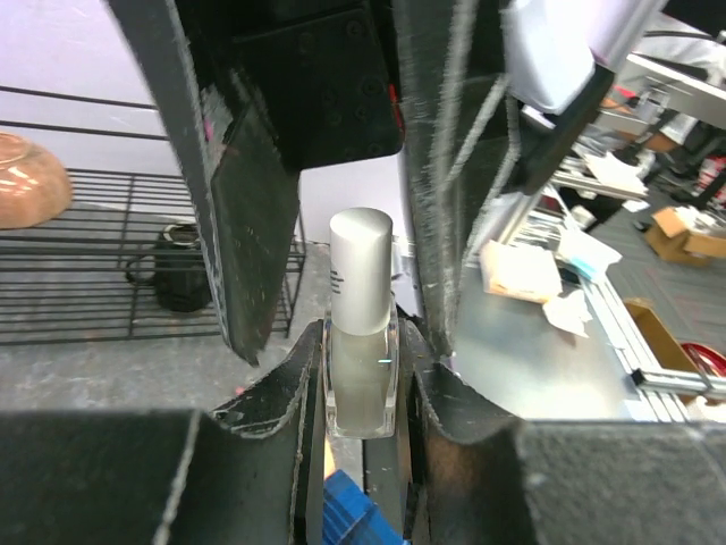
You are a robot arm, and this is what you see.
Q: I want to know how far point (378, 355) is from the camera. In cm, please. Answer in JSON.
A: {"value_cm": 11.6}
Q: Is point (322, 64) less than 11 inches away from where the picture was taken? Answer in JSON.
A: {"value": true}
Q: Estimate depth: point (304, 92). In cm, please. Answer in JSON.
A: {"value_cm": 14.0}
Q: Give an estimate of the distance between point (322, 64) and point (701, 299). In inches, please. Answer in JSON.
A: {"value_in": 128.7}
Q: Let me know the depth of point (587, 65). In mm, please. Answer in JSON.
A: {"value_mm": 362}
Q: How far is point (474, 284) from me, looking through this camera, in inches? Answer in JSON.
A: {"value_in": 34.3}
